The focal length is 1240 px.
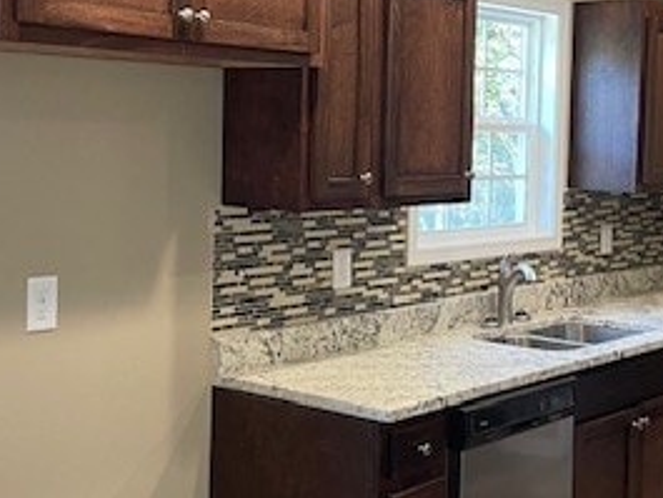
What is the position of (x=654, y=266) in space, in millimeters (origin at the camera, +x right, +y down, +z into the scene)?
(1375, 74, 5234)

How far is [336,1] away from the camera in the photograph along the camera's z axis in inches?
127

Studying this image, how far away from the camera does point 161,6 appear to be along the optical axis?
262cm

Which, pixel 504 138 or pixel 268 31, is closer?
pixel 268 31

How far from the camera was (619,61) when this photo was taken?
14.9 feet

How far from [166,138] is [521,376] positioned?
45.6 inches

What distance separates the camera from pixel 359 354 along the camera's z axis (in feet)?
12.1

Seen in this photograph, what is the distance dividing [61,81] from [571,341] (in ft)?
6.80

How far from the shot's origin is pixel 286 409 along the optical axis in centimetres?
320

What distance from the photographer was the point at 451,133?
364cm

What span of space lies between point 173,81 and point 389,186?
0.67 m

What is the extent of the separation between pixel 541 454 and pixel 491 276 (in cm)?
97

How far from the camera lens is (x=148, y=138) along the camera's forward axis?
315 cm

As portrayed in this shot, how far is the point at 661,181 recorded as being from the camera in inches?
184

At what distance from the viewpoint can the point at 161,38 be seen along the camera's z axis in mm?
2637

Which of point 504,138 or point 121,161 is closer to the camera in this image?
point 121,161

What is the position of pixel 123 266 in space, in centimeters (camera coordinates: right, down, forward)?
(-52, 4, 312)

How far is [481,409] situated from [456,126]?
34.4 inches

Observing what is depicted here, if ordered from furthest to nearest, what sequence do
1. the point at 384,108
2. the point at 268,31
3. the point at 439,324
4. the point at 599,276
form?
the point at 599,276, the point at 439,324, the point at 384,108, the point at 268,31

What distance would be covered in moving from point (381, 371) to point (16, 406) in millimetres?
1006

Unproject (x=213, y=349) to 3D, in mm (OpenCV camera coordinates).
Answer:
(-314, 268, 3358)

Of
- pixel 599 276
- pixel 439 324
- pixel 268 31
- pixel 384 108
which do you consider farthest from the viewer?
pixel 599 276

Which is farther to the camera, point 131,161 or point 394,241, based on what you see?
point 394,241
